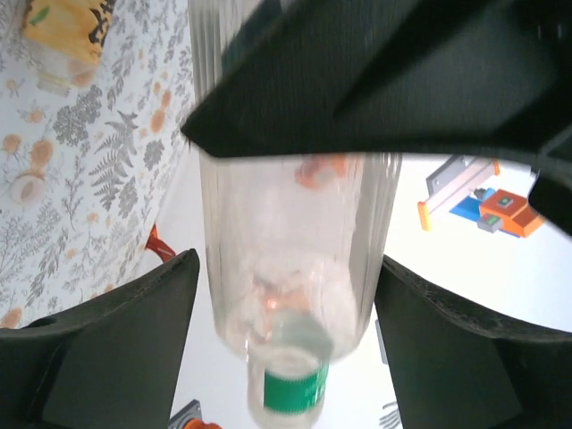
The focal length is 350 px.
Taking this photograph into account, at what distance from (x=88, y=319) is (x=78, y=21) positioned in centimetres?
33.5

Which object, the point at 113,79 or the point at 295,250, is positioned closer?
the point at 295,250

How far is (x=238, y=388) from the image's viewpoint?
2.364 ft

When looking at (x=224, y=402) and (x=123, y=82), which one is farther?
(x=224, y=402)

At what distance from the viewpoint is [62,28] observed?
0.30 m

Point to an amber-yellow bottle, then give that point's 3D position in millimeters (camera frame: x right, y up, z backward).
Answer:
(66, 36), at (-196, 157, -308)

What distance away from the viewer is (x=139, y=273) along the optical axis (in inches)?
29.63

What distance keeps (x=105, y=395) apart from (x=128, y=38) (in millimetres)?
496

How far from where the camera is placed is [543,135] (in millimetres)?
82

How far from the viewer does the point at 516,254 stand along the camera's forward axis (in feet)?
2.30

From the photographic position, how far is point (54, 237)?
45.5cm

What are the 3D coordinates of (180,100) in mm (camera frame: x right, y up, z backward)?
(-197, 206, -642)

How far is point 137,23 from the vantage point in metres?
0.46

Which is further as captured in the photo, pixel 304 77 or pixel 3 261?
pixel 3 261

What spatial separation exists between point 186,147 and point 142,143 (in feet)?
0.62

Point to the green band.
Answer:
(299, 385)

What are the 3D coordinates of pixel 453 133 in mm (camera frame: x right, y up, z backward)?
(40, 19, -84)

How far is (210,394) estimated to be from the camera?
725mm
